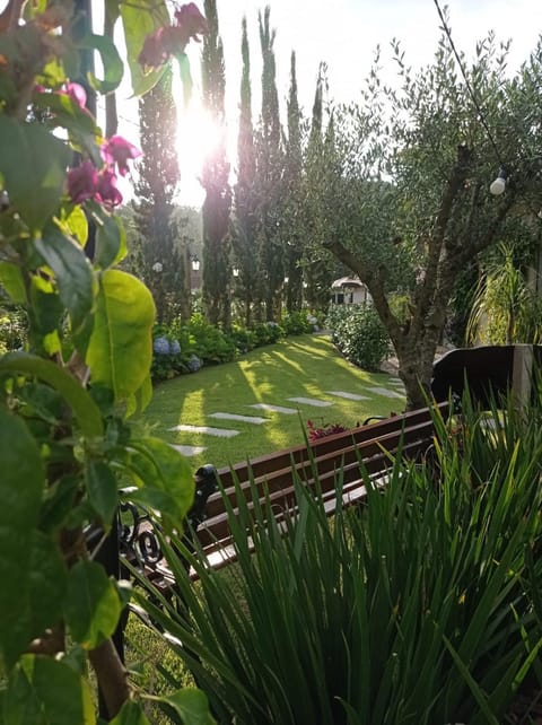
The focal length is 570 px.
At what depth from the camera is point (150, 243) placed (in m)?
15.8

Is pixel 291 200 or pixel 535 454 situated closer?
pixel 535 454

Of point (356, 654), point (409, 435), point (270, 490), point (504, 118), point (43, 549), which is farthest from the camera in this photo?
point (504, 118)

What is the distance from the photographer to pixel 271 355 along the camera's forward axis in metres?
14.1

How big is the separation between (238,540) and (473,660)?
1.78 ft

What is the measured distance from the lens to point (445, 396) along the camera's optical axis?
5.17 metres

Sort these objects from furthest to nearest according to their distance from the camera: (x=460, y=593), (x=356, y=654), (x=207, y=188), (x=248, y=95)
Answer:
(x=248, y=95), (x=207, y=188), (x=460, y=593), (x=356, y=654)

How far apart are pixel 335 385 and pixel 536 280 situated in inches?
160

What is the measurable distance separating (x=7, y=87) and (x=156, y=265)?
15.4 m

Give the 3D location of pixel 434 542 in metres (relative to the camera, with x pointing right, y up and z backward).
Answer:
(0.38, -0.41, -1.31)

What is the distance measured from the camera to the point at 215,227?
55.3 feet

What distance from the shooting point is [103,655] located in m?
0.59

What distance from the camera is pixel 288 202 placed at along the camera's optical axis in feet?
22.1

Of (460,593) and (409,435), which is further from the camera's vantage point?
(409,435)

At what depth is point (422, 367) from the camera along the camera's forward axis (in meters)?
5.25

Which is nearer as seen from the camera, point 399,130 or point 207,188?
point 399,130

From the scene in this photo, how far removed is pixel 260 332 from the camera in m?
16.7

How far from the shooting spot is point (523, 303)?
283 inches

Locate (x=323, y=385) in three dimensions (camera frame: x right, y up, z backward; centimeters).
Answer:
(88, -39, -952)

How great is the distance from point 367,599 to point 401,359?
424 cm

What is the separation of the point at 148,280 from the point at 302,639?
15.0 meters

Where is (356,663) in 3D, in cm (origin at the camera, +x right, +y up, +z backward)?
(16, -57, -108)

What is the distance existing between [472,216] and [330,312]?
1177cm
